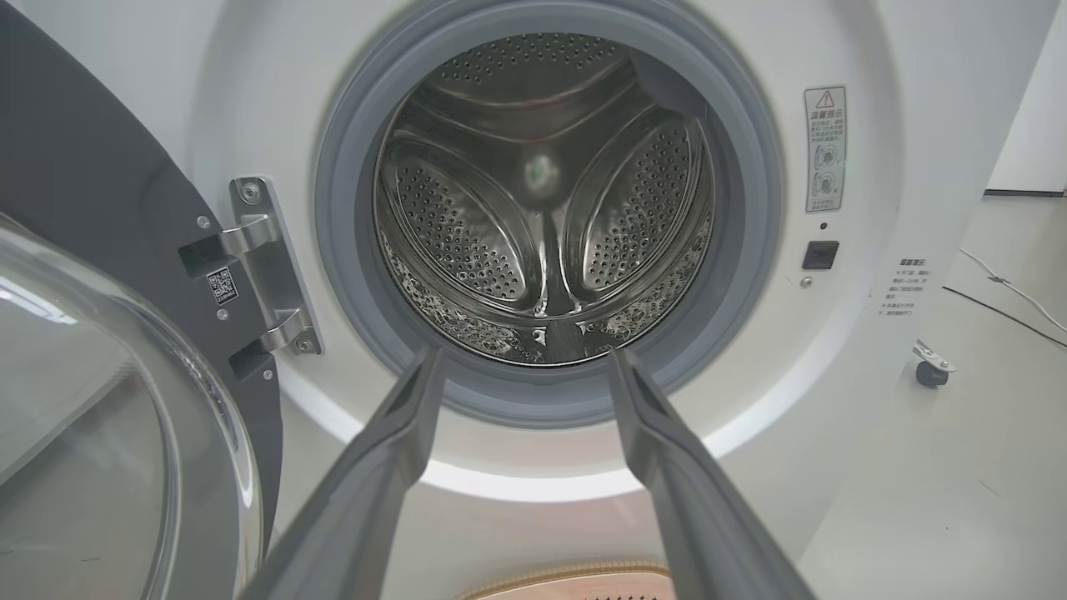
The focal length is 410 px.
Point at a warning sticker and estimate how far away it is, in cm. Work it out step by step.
Pixel: (825, 147)
Edge pixels: (825, 88), (827, 211)
Apparent span = sqrt((827 - 825)**2 + (211 - 88)**2) = 123 px
Physical span ~ 6.8 cm
Distance = focal length * physical span / apparent span = 410 * 6.8 / 123 = 22.7 cm
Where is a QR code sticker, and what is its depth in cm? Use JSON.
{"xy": [222, 285], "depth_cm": 23.7}
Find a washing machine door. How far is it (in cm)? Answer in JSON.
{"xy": [82, 208], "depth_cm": 15.2}
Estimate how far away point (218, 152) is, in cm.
24.3
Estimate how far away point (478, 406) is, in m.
0.327
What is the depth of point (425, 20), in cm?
21.9
